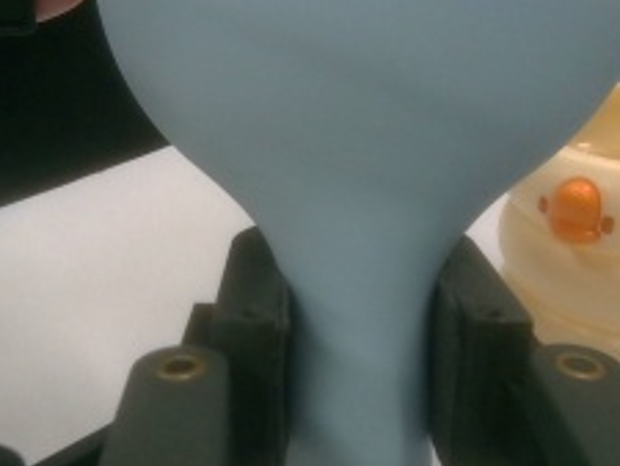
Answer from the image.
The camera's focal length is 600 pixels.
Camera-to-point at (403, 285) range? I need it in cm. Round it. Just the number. 8
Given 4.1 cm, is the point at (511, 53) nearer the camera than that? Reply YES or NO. NO
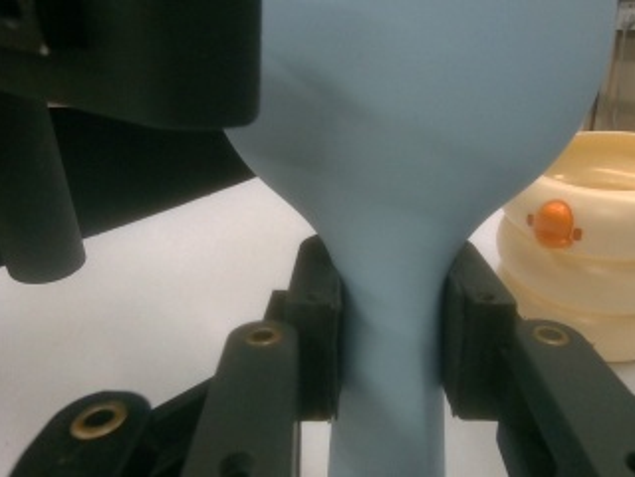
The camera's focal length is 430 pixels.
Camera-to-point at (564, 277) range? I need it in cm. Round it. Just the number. 20
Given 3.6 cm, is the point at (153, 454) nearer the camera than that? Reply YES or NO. NO
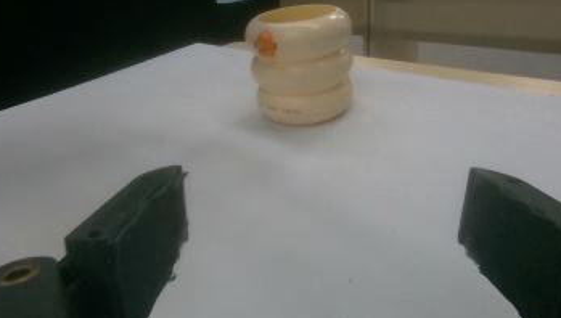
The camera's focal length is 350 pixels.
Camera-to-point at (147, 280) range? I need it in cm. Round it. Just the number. 7
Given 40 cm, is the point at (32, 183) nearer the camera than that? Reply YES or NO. YES
